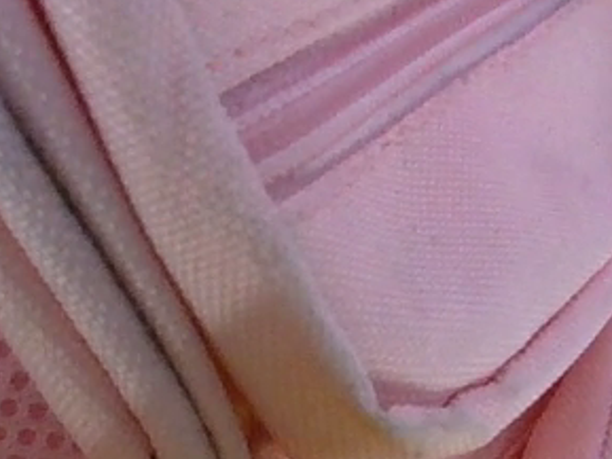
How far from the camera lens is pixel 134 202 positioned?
0.067m

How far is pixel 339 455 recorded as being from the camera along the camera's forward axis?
0.082 metres

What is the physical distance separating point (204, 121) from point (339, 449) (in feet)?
0.116

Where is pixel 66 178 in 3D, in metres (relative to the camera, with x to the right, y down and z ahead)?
(-0.019, -0.004, 0.065)

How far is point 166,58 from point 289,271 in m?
0.021

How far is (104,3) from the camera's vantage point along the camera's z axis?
63mm

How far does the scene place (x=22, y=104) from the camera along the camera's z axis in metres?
0.063

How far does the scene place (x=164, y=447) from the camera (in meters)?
0.069

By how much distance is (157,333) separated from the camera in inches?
2.75

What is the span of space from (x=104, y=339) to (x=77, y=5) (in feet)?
0.086

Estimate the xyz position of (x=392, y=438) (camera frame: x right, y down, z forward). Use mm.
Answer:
(8, 21, 82)

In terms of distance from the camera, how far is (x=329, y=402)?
78mm

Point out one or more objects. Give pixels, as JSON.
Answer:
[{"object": "student bag", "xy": [435, 265]}]

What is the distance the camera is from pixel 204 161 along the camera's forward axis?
0.068 meters
